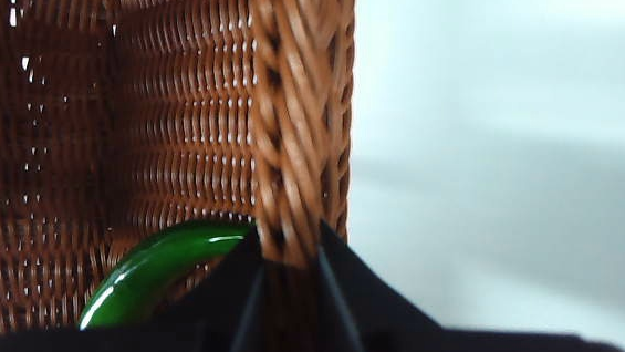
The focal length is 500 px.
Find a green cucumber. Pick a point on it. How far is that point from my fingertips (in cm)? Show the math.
Where the fingertips would meet: at (294, 255), depth: about 12.3 cm
Green cucumber: at (155, 271), depth: about 18.6 cm
Ahead = object depth - fingertip depth = 18.6 - 12.3 = 6.3 cm
Right of the fingertips: about -5.1 cm
Down from the fingertips: about 2.1 cm
Total distance = sqrt(ahead^2 + right^2 + down^2) = sqrt(6.3^2 + (-5.1)^2 + 2.1^2) = 8.4 cm
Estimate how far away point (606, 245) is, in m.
0.222
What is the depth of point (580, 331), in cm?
22.0
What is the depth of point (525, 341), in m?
0.058
